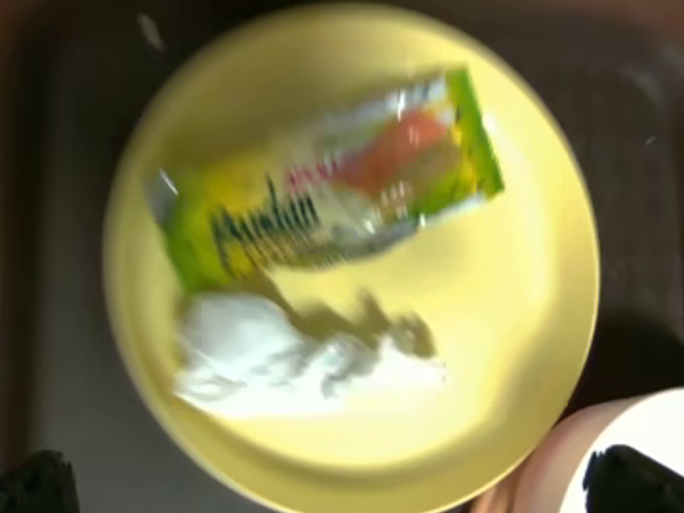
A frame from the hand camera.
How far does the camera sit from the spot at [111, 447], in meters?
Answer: 0.209
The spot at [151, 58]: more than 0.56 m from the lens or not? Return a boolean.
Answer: false
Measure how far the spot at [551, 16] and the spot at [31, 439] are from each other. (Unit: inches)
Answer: 10.7
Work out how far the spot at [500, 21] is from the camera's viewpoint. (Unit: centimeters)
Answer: 27.1
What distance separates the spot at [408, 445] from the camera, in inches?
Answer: 9.4
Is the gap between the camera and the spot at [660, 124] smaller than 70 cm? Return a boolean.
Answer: true
